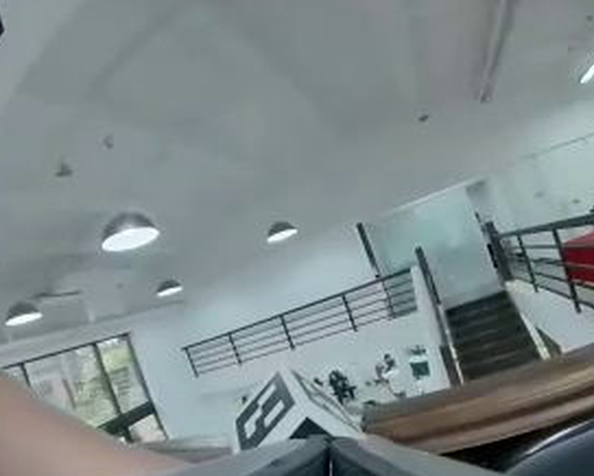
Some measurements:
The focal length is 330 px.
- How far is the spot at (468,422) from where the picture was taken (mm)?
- 244 mm
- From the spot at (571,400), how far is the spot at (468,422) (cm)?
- 9.5 cm
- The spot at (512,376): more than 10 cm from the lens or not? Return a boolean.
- true
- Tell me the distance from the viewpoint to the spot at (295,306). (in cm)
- 694.5 cm
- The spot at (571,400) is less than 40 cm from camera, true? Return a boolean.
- true
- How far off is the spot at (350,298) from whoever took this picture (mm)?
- 6564 mm
